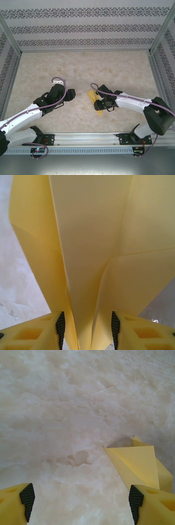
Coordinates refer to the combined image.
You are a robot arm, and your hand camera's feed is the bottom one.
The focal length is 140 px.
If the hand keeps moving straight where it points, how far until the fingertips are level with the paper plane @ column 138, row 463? 5.0 inches forward.
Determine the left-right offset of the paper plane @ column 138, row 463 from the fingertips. Approximately 3.7 inches to the right.
